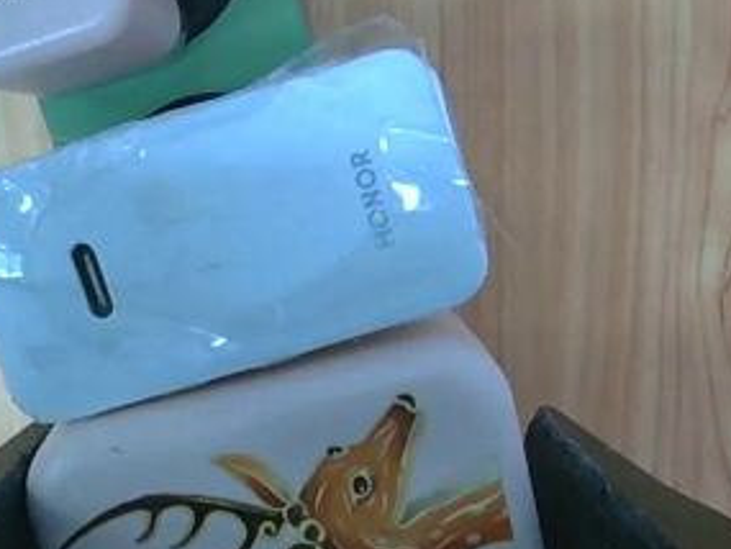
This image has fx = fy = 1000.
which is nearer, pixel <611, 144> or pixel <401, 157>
pixel <401, 157>

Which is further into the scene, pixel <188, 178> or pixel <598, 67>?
pixel <598, 67>

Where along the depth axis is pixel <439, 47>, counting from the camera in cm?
18.9 cm

